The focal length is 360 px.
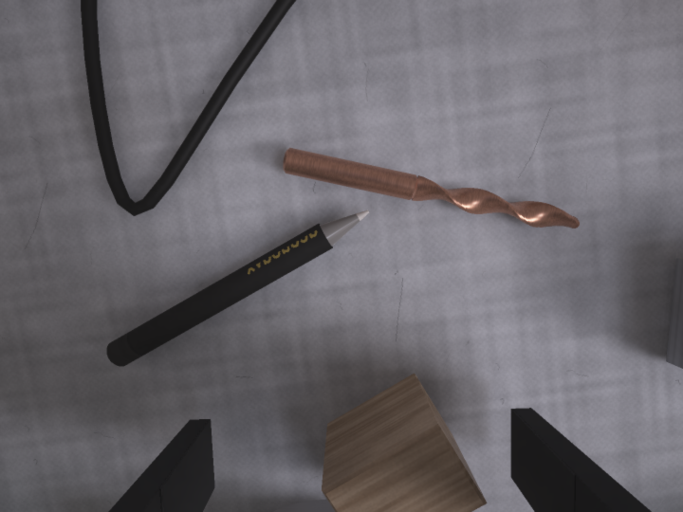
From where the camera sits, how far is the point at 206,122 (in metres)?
0.12

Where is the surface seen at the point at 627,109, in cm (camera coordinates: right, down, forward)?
(10.0, -5.1, 12.5)

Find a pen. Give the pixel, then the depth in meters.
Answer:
[230,289], 0.122 meters

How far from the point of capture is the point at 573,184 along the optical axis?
127 millimetres

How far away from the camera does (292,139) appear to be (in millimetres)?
127

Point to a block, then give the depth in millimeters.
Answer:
(396,457), 99 millimeters

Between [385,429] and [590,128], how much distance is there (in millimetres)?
124

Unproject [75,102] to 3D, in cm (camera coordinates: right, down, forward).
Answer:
(-9.5, -5.4, 12.6)

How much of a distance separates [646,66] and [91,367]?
228 mm

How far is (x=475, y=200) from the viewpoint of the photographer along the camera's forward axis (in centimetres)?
12.2

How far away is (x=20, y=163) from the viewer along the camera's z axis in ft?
0.42

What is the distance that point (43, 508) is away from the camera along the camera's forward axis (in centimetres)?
14.0

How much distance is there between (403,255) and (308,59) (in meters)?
0.08

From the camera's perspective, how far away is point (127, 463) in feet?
0.45

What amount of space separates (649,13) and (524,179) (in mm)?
69

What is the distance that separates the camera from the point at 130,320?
13.3cm
